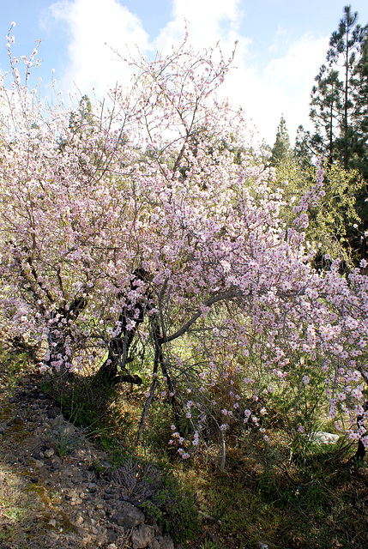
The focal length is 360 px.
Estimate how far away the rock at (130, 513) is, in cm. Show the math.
Opposite edges: (114, 511), (144, 521)
Real span ~ 29.0 cm
Span in pixels = sqrt((144 - 114)**2 + (521 - 511)**2) = 32 px
Depth = focal length * real span / span in pixels = 360 * 29.0 / 32 = 326.2 cm
